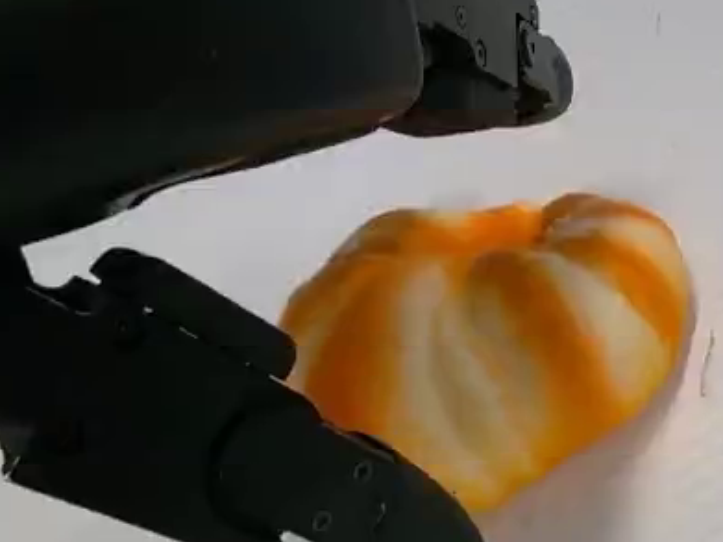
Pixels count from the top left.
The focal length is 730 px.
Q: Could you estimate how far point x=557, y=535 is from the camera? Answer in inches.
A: Approx. 6.3 inches
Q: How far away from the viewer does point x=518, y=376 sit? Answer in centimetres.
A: Approx. 15.3 centimetres
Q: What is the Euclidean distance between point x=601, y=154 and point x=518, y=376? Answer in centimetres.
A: Approx. 12.5 centimetres
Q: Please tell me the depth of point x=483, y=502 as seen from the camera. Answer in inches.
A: Approx. 6.3 inches
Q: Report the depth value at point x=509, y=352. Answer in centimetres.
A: Approx. 15.4 centimetres
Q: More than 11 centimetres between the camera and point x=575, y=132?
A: Yes
